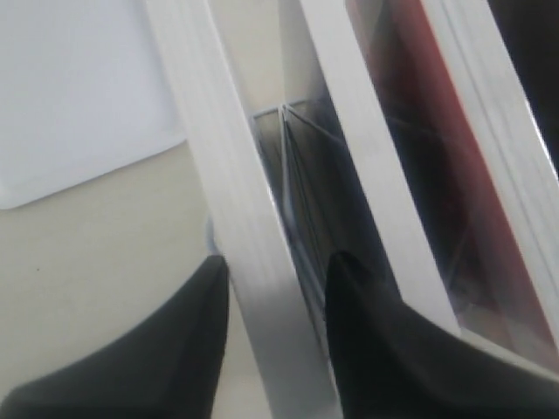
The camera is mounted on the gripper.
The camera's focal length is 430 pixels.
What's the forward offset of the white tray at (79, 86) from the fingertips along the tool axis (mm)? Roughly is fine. 262 mm
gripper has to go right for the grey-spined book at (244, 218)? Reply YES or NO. NO
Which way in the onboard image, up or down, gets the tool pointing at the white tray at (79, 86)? Up
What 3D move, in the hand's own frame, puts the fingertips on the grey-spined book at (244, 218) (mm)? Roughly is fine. Left by 11 mm, up by 23 mm, forward by 6 mm
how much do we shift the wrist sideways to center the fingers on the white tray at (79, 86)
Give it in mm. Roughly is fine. Left by 165 mm
